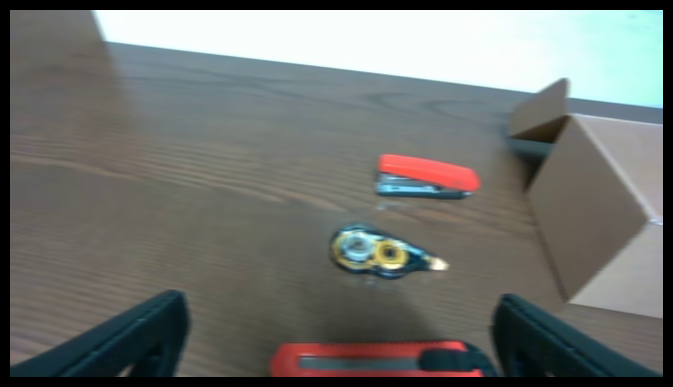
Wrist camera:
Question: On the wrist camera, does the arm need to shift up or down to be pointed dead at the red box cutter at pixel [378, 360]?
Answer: down

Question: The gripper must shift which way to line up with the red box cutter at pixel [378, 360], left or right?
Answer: right

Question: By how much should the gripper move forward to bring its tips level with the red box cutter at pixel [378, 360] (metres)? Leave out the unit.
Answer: 0.075

